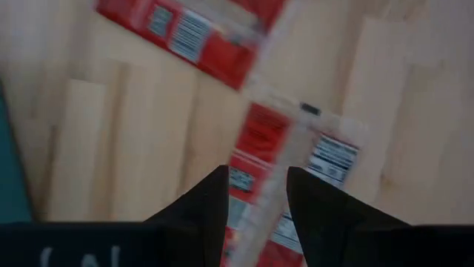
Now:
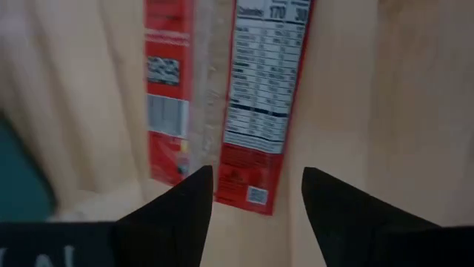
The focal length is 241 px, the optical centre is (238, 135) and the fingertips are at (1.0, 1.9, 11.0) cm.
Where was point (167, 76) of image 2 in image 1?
[242, 184]
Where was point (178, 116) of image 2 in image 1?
[240, 213]
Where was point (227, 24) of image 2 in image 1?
[303, 156]
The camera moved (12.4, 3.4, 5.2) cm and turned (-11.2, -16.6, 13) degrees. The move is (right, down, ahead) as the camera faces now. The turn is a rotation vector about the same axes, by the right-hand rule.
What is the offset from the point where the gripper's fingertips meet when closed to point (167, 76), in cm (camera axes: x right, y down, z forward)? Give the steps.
Same point in image 1: (242, 184)
Lens distortion: small
Corrected for the turn = (242, 184) rotated by (11.2, 16.6, -13) degrees = (319, 127)
Disparity in x = 319 - 167 = 152 px
Pixels from centre = 319 - 238 = 81 px
Depth = (focal length * move right - pixels from centre * move ahead) / disparity = (241 * 12.4 - 81 * 5.2) / 152 = (2988.4 - 421.2) / 152 = 2567.2 / 152 = 16.9 cm
Right of the camera = (x - centre x) * depth / focal length = (167 - 238) * 16.9 / 241 = -5.0 cm
Down from the camera = (y - centre y) * depth / focal length = (76 - 135) * 16.9 / 241 = -4.1 cm
Offset = (right, down, depth) - fingertips = (-5.0, -4.1, 16.9) - (1.0, 1.9, 11.0) = (-6.0, -6.0, 5.9) cm
Between the fingers? no
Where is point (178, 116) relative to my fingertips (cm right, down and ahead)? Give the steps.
Same point in image 1: (240, 213)
Lens distortion: small
Corrected for the turn = (240, 213) rotated by (11.2, 16.6, -13) degrees = (323, 156)
Disparity in x = 323 - 178 = 145 px
Pixels from centre = 323 - 238 = 85 px
Depth = (focal length * move right - pixels from centre * move ahead) / disparity = (241 * 12.4 - 85 * 5.2) / 145 = (2988.4 - 442) / 145 = 2546.4 / 145 = 17.6 cm
Right of the camera = (x - centre x) * depth / focal length = (178 - 238) * 17.6 / 241 = -4.4 cm
Down from the camera = (y - centre y) * depth / focal length = (116 - 135) * 17.6 / 241 = -1.4 cm
Offset = (right, down, depth) - fingertips = (-4.4, -1.4, 17.6) - (1.0, 1.9, 11.0) = (-5.4, -3.3, 6.6) cm
Between the fingers? no
